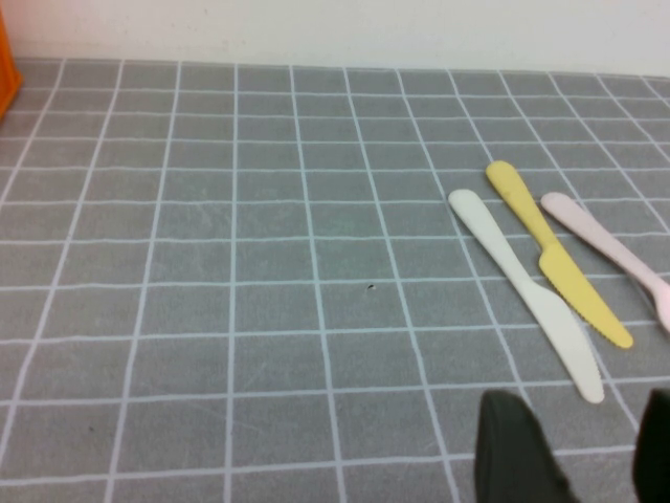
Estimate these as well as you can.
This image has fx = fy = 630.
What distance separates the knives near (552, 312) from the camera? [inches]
13.9
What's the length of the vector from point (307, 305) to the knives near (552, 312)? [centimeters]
13.6
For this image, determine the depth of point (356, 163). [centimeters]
45.5
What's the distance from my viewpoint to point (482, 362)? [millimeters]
328
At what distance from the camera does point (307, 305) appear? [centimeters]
34.7
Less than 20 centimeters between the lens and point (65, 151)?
no
